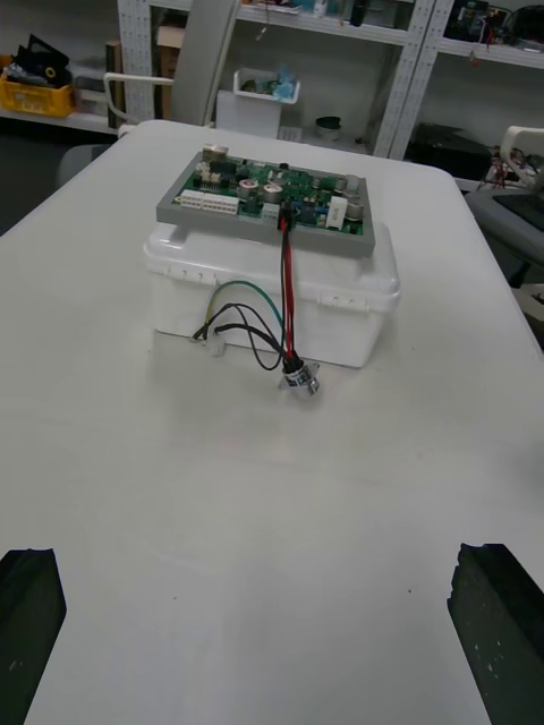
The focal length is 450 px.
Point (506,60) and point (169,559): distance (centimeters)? 272.1
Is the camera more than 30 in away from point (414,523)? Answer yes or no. no
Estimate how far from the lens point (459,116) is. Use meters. 2.596
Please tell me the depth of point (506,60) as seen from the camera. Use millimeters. 2136
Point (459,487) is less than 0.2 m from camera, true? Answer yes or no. no
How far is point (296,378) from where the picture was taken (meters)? 0.416
